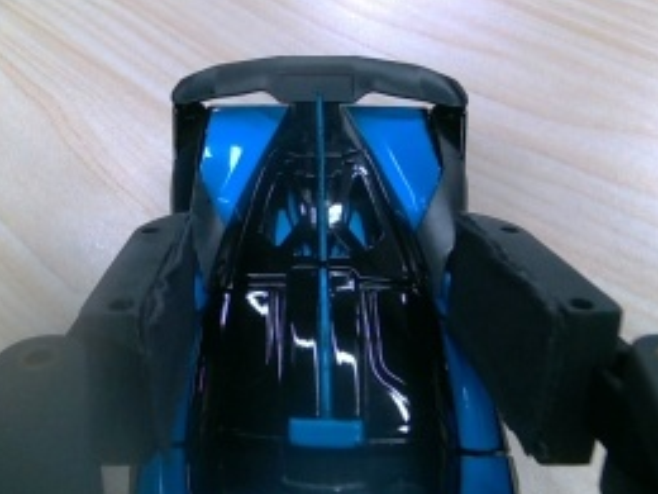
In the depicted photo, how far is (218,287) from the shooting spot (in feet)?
0.296

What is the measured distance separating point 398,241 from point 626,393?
4.0 cm

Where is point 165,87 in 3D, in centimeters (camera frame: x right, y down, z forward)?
(-5.3, -5.2, 17.2)

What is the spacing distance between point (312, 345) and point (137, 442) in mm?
27

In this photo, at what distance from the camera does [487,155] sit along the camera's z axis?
162 millimetres

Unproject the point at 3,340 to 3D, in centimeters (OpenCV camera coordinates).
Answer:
(-7.8, 2.3, 12.6)

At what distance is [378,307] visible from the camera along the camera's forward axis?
8.6 cm

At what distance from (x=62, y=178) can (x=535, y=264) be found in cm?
13.0

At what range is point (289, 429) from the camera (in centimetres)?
7.7

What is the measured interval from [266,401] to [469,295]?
34mm

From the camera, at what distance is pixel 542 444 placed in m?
0.073

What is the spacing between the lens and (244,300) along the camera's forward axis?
0.285 ft

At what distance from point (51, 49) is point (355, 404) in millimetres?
169

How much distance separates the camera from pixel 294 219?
0.310 feet

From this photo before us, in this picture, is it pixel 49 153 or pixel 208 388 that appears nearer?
pixel 208 388

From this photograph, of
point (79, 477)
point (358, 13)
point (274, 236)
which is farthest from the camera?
point (358, 13)

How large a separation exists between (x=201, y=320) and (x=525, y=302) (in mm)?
50

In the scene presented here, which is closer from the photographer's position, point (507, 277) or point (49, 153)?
point (507, 277)

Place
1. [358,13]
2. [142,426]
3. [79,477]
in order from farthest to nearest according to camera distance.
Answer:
[358,13]
[142,426]
[79,477]

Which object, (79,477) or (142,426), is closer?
(79,477)

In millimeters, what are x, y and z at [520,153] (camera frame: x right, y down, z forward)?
(54, -27, 163)

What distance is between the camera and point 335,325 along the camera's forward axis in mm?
84

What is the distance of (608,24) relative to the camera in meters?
0.194
